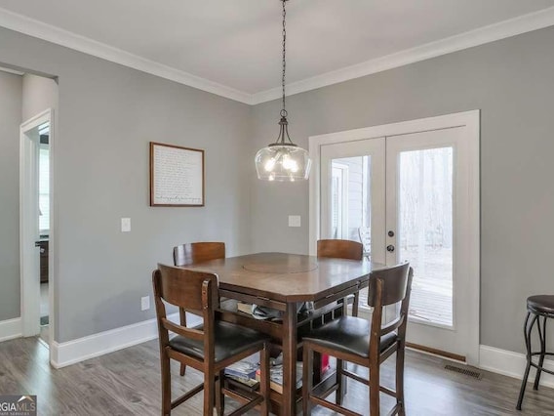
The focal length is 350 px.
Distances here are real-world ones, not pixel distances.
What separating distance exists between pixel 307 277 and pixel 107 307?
1.99m

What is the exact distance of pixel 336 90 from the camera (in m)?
3.45

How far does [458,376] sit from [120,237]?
9.56ft

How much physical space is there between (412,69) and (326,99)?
88 centimetres

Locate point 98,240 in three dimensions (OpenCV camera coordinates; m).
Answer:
(-1.49, 0.27, 2.93)

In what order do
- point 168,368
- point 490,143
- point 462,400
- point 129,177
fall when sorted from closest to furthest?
point 168,368 → point 462,400 → point 490,143 → point 129,177

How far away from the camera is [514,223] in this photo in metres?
2.47

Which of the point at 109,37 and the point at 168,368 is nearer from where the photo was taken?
the point at 168,368

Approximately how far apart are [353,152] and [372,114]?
15.3 inches

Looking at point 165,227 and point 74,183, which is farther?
point 165,227

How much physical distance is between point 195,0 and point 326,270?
192cm

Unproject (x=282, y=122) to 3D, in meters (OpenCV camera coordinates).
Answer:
(0.04, -0.57, 2.32)

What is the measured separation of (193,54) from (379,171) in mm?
1955

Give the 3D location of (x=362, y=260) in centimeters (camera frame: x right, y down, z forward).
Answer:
(65, 40, 263)

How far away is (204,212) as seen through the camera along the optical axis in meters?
3.73

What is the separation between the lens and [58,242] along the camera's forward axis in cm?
274

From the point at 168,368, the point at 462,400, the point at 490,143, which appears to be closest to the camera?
the point at 168,368

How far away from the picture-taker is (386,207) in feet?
10.2

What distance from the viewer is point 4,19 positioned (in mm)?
2434

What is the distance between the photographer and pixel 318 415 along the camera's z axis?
200 centimetres

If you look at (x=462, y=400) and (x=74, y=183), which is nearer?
(x=462, y=400)

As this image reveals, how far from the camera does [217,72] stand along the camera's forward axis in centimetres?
345

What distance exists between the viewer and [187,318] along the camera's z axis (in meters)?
3.63
